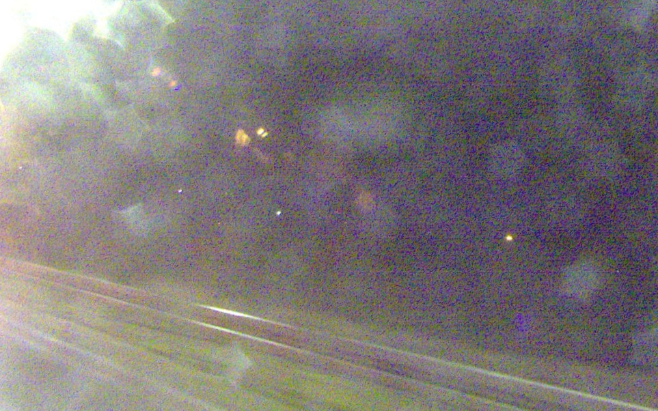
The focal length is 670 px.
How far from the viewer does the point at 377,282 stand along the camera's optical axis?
2061cm

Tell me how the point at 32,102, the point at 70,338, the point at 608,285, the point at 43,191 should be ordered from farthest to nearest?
the point at 32,102, the point at 43,191, the point at 608,285, the point at 70,338

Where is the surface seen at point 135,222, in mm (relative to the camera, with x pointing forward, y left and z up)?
(11129, 3012, -299)

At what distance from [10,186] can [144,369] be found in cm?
2898

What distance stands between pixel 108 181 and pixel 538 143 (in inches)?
572

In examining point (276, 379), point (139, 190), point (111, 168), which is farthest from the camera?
point (111, 168)

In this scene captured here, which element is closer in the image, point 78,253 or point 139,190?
point 139,190

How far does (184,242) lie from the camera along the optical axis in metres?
24.6

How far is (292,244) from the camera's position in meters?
24.1

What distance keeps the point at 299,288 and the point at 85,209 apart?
10.7m

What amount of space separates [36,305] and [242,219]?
13.5 metres

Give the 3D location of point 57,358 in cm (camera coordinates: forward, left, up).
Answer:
(886, 340, -188)

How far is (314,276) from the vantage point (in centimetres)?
2179

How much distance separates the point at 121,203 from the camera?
86.7ft

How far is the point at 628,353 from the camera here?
1383 centimetres

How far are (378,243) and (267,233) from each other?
12.9ft

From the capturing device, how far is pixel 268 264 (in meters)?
22.8

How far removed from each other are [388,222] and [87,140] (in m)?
12.0

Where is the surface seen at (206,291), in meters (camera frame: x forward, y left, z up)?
(22.47, 3.92, -2.71)

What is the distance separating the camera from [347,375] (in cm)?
575

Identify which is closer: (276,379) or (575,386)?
(276,379)

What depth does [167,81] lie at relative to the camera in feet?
41.1

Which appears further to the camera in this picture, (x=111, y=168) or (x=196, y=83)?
(x=111, y=168)
